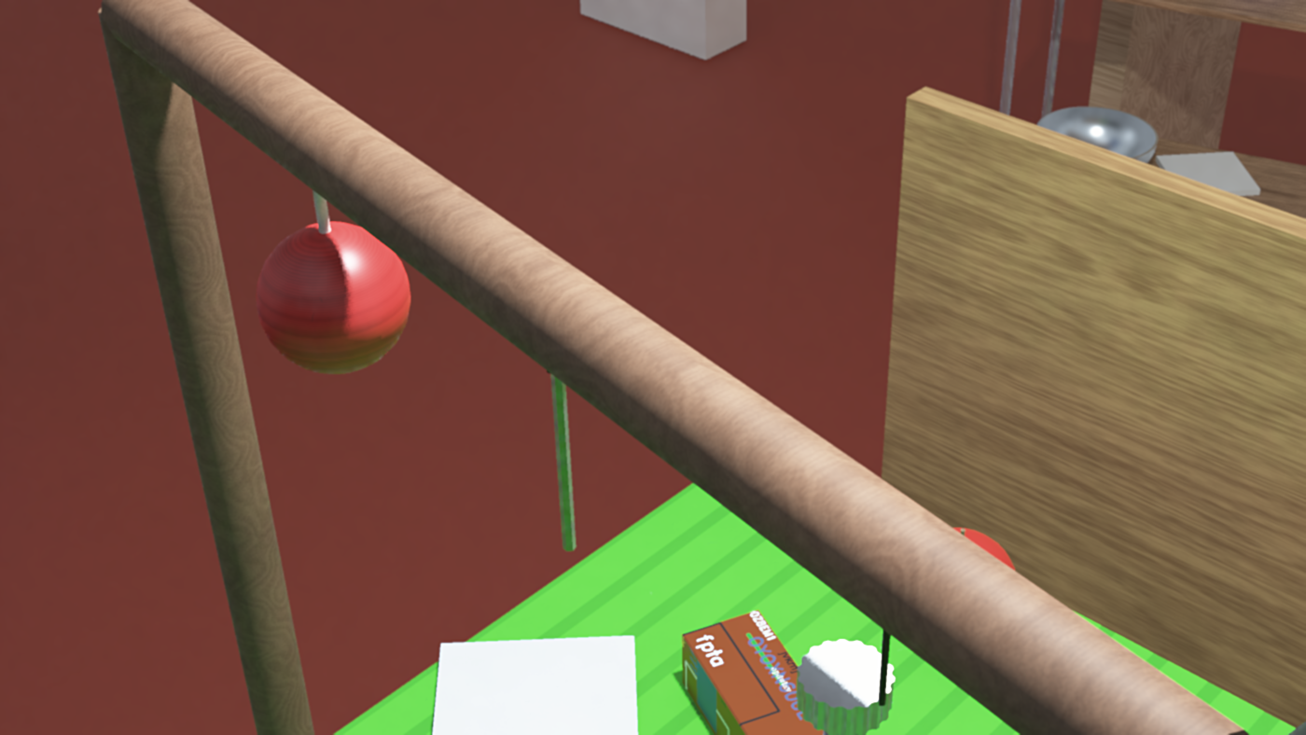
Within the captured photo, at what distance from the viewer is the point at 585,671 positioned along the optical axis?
0.92 meters

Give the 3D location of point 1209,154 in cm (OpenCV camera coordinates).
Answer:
(75.3, -28.9, 234.5)

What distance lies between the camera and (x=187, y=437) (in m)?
2.39

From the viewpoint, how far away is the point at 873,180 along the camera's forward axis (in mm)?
2942

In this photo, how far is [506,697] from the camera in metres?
0.90

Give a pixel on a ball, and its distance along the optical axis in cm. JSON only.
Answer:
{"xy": [333, 298], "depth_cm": 46.8}

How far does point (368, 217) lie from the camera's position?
42.2 centimetres

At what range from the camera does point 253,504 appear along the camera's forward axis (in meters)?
0.64

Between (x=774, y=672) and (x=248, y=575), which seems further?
(x=774, y=672)

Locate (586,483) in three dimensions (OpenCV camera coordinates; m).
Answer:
(-0.088, 0.153, 2.286)

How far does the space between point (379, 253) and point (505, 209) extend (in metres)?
2.43

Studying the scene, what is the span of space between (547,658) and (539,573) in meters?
1.23

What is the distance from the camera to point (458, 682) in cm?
91.1

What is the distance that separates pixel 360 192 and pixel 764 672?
507 mm

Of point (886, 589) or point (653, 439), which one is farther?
point (653, 439)

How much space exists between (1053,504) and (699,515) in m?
0.27

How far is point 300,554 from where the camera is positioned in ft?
7.16

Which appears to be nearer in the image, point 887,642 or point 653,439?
point 887,642
